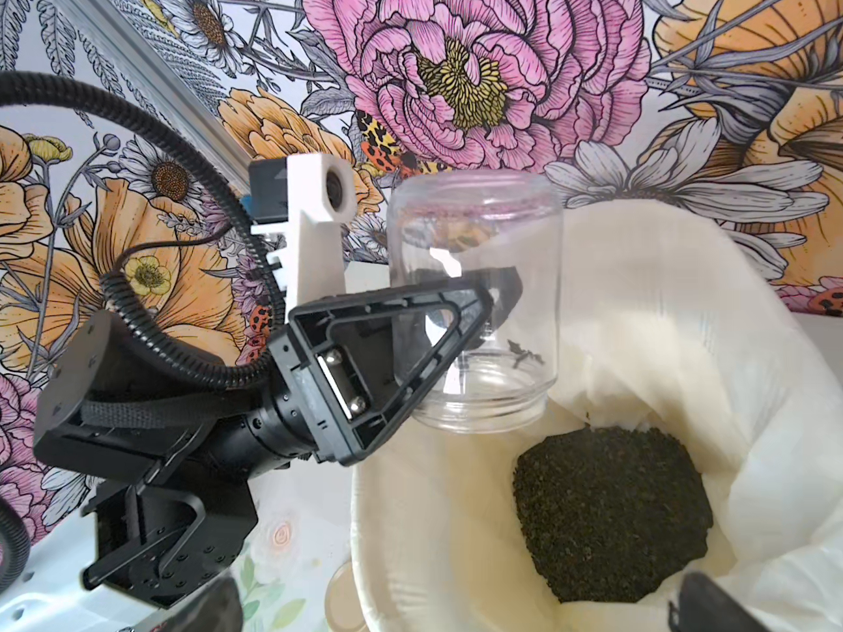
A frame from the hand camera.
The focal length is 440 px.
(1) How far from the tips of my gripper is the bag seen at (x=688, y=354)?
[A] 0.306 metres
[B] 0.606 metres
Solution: A
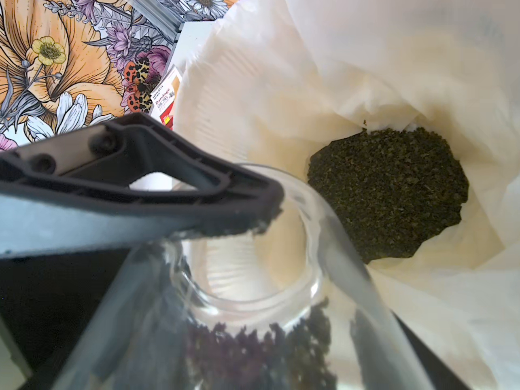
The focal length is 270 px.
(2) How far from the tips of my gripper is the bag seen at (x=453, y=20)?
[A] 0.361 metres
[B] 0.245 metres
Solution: B
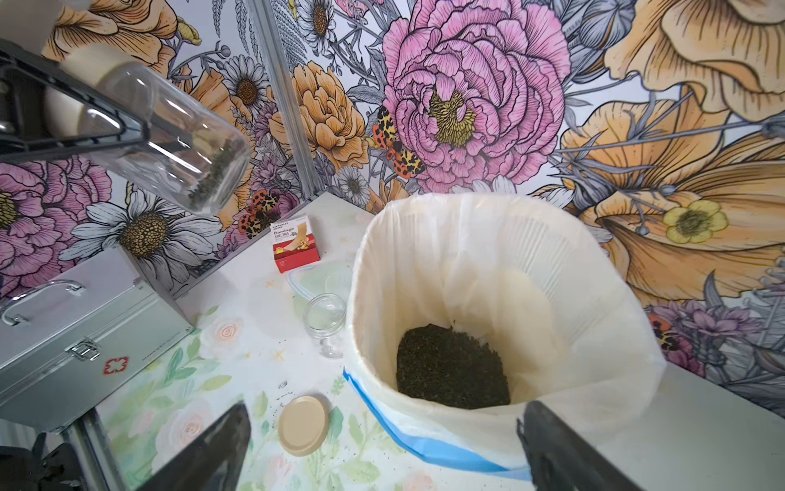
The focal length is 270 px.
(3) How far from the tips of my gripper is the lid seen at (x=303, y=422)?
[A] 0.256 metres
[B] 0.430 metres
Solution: B
